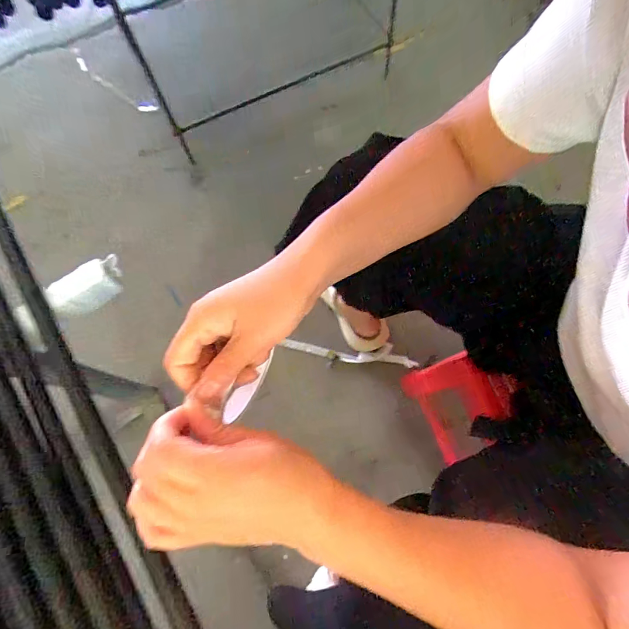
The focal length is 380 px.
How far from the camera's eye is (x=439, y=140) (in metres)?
0.334

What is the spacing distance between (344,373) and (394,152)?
0.554 meters

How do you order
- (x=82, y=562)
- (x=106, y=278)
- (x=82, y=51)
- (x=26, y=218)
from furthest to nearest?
(x=82, y=51) → (x=26, y=218) → (x=106, y=278) → (x=82, y=562)

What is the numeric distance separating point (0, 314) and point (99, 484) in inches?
6.82

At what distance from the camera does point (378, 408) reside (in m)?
0.820

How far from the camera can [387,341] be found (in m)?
0.803

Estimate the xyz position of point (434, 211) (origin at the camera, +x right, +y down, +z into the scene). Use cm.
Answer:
(11.0, -9.5, 35.2)

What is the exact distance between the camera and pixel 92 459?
28.7cm

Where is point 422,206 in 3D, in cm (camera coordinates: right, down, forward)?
(9.6, -9.6, 34.0)

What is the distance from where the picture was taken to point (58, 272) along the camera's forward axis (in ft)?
3.310

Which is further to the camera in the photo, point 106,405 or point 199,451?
point 106,405

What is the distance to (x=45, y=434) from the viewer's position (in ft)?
0.941

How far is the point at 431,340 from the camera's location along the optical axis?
80.0 centimetres

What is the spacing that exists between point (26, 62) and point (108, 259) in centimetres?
120.1

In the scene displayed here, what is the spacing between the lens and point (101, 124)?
108.8cm

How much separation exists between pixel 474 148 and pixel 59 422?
41.1 centimetres

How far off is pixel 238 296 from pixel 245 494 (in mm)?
126

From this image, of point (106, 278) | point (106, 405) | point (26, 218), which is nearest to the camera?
point (106, 278)

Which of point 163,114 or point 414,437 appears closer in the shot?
point 414,437

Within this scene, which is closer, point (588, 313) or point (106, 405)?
point (588, 313)

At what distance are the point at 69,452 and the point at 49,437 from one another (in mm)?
20

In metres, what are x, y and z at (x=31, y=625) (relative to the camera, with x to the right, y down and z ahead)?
(-0.177, 0.194, 0.238)

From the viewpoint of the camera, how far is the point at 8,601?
0.242 m
